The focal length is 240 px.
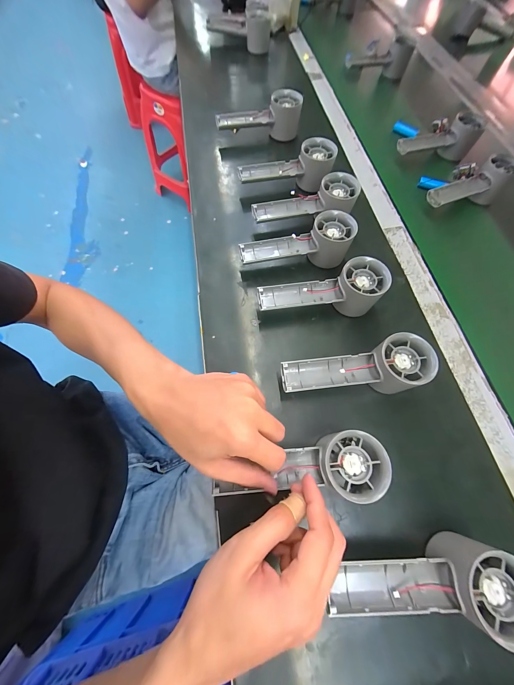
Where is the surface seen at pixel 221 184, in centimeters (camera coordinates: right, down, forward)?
(-6.1, -27.3, 42.5)

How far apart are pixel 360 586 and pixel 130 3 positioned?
1325mm

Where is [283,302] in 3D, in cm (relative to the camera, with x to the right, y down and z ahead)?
(3.5, -5.2, 31.9)

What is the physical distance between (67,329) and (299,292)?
280 millimetres

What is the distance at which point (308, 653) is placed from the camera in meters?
0.206

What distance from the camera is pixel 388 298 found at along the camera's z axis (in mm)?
341

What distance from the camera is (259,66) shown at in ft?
1.952

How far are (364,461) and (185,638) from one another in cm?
17.9

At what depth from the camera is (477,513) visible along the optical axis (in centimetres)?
24.9

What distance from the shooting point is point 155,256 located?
1199 mm

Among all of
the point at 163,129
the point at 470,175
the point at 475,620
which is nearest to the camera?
the point at 475,620

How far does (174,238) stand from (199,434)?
48.28 inches

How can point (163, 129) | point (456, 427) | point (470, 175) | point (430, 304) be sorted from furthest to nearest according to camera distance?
point (163, 129)
point (470, 175)
point (430, 304)
point (456, 427)

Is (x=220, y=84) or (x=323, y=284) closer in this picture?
(x=323, y=284)

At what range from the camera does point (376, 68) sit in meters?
0.596

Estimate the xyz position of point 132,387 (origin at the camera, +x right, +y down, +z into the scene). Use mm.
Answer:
(-110, 40, 218)

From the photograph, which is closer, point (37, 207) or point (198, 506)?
point (198, 506)

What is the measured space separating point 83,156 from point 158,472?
186.3cm

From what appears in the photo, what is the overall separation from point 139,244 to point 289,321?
1.171m

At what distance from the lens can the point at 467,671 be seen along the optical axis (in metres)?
0.209

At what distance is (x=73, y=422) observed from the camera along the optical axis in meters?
0.337

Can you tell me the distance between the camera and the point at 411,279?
36.2 cm

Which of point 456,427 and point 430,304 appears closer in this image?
point 456,427
